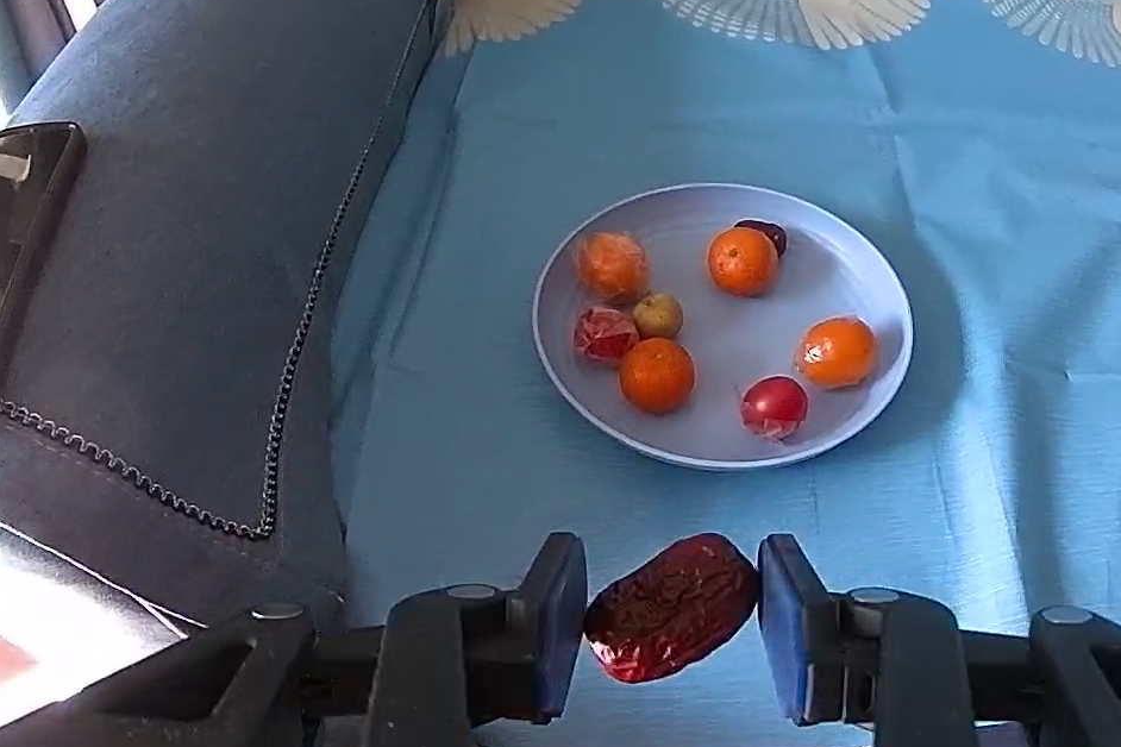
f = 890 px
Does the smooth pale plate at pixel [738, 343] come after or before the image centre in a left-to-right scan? after
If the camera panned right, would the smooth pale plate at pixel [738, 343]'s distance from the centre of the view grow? no
